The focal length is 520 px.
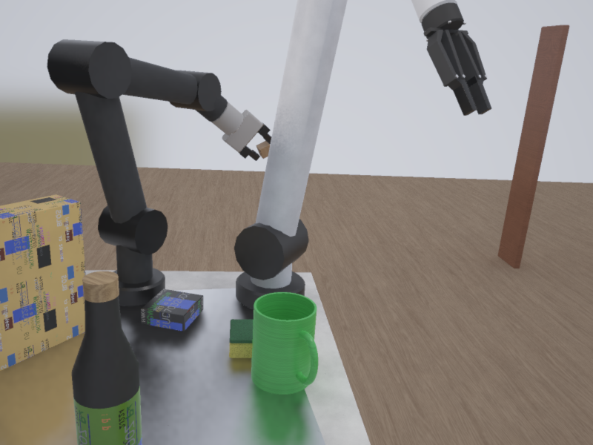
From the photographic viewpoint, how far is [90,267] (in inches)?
105.27

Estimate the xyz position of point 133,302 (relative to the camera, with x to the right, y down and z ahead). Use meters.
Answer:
(-0.282, 0.139, 0.889)

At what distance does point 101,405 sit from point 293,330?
0.261 m

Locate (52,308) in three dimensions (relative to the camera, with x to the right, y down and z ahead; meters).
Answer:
(-0.354, 0.125, 0.746)

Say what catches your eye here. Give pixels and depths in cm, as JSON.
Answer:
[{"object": "bottle", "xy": [105, 370], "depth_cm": 46.2}, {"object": "mug", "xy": [284, 343], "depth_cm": 66.3}, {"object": "box", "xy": [172, 309], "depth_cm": 83.4}]

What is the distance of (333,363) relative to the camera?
0.769 metres

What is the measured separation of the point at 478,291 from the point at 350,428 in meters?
2.230

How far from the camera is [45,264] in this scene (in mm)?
722

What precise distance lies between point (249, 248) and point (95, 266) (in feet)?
6.715

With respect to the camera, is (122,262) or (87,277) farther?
(122,262)

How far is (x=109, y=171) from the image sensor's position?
2.667 feet

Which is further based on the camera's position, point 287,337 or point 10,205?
point 10,205

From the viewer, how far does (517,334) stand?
7.442 ft

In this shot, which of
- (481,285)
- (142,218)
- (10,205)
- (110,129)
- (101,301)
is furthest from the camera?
(481,285)

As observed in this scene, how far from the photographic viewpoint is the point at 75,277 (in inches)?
30.31

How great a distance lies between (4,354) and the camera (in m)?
0.698

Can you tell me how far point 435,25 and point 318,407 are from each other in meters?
0.554

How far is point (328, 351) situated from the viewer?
0.800m
